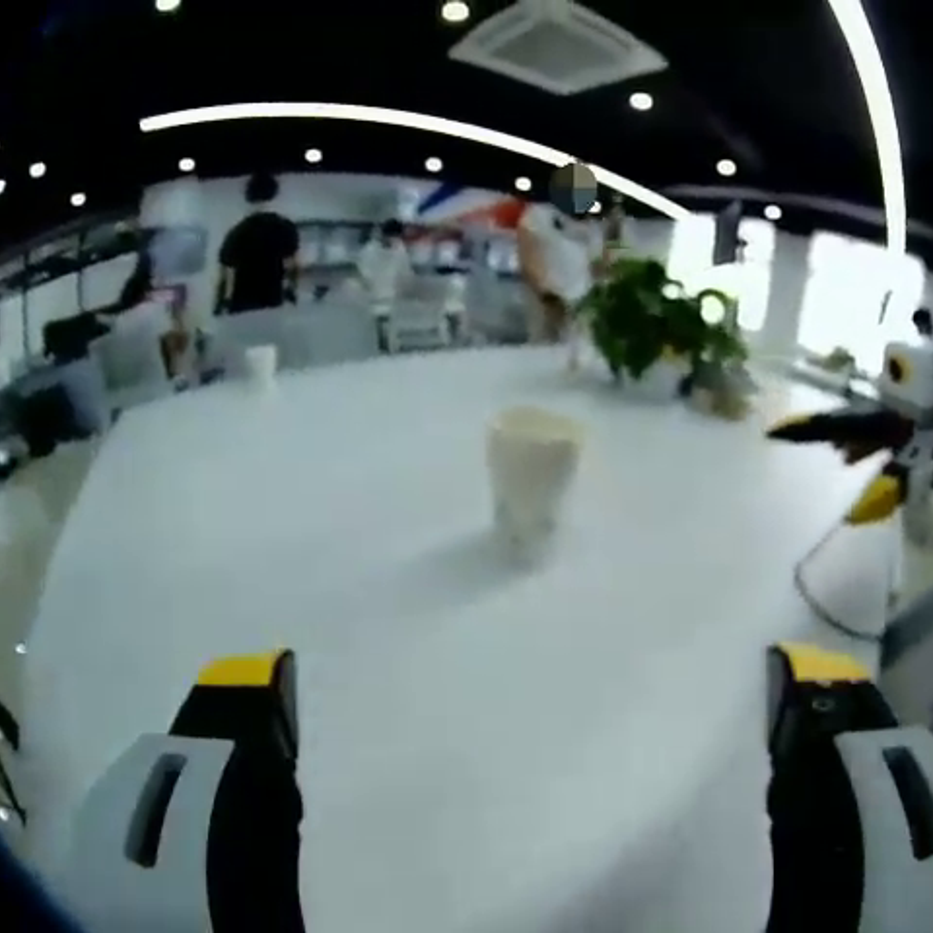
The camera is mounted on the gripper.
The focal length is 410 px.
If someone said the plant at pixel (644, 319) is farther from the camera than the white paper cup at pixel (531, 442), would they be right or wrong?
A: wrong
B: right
B
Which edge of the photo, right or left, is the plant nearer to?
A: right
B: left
A
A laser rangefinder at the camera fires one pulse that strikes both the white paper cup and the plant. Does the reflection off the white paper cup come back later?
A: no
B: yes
A
